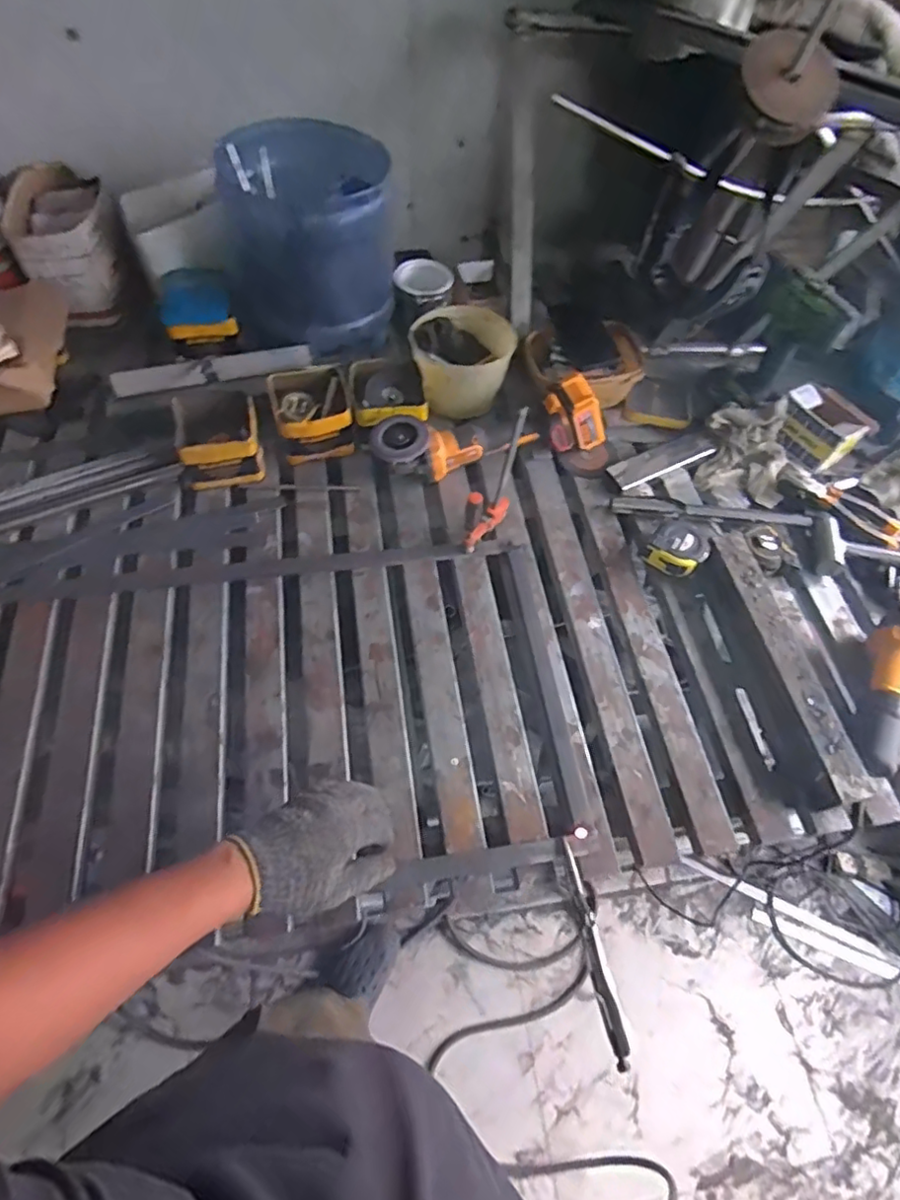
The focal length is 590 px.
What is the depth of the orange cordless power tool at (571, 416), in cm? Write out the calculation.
Edge pixels: (569, 372), (585, 474)
True size across the line of sight: about 16.9 cm
Apparent size = sqrt((585 - 569)^2 + (474 - 372)^2) = 103 px
Distance = focal length * true size / apparent size = 590 * 16.9 / 103 = 96.8 cm
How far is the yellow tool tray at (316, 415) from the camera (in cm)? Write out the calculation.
Edge pixels: (304, 369), (324, 460)
True size across the line of sight: about 15.2 cm
Apparent size = sqrt((324 - 304)^2 + (460 - 369)^2) = 93 px
Distance = focal length * true size / apparent size = 590 * 15.2 / 93 = 96.4 cm
